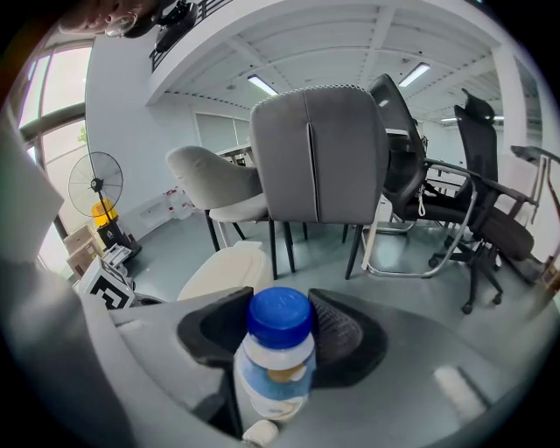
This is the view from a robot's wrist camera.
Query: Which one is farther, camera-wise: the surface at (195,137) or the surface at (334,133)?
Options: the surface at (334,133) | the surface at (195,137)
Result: the surface at (195,137)
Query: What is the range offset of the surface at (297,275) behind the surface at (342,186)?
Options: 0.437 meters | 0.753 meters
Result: 0.437 meters
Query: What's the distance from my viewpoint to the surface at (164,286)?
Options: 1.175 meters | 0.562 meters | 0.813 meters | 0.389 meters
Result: 0.813 meters
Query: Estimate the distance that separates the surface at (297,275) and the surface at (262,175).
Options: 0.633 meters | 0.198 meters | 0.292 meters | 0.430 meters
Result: 0.633 meters
